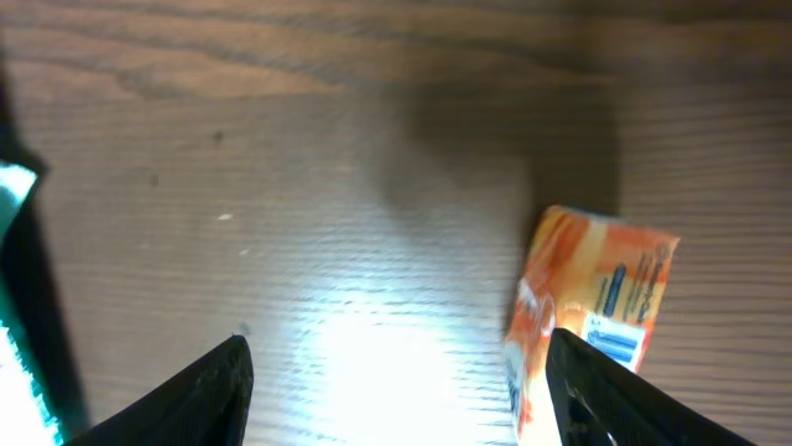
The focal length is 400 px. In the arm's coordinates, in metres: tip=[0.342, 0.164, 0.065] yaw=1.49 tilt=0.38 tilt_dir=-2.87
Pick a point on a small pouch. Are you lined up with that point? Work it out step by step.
Small pouch: pixel (595, 310)
Going straight down, the gripper lands at: (417, 290)
Error right in the picture ≈ 0.054 m
Error up in the picture ≈ 0.009 m (measured in the arm's xy plane; from this camera angle, the point appears below the landing spot)
Picture right, in the arm's axes = (cos(yaw), sin(yaw)) = (cos(1.49), sin(1.49)) = (0.081, 0.997)
Picture up, in the arm's axes = (-sin(yaw), cos(yaw)) = (-0.997, 0.081)
Move = error right × picture right + error up × picture up = 0.054 × (0.081, 0.997) + 0.009 × (-0.997, 0.081) = (-0.005, 0.055) m
Goal = tip + move = (0.342, 0.164) + (-0.005, 0.055) = (0.337, 0.219) m
Length of the move = √((-0.005)² + 0.055²) = 0.055 m
Lined up (within 0.02 m)? 0.055 ≥ 0.02, so no
